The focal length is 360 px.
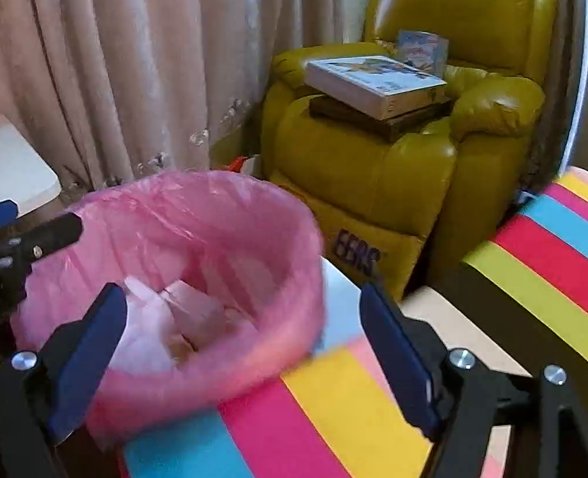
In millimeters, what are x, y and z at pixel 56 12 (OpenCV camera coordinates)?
(-551, -528, 584)

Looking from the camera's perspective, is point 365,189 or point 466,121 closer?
point 466,121

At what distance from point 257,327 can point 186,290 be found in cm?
21.6

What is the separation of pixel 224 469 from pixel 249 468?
1.4 centimetres

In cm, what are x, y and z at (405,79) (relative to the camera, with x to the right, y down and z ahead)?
(34.4, -45.9, 95.9)

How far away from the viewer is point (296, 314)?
209 mm

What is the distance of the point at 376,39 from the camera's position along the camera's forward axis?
1365mm

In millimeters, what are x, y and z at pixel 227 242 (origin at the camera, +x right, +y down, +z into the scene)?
(-64, 4, 342)

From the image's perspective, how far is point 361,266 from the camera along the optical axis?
1018 mm

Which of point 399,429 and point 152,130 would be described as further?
point 152,130

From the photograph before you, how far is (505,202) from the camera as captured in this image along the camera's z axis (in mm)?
882

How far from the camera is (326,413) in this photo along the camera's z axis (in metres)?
0.19

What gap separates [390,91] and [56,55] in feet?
2.83

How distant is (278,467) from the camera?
0.551 feet

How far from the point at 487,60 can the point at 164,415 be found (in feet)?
4.60

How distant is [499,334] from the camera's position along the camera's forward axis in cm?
22.0

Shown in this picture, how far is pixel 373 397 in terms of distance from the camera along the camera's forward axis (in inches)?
7.85

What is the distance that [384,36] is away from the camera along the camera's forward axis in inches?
52.33

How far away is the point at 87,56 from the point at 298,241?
761 mm

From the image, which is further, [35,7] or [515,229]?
[35,7]

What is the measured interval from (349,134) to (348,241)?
0.30 metres

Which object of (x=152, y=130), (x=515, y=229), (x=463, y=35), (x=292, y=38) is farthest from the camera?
(x=292, y=38)

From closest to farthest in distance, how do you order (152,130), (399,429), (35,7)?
(399,429) → (35,7) → (152,130)
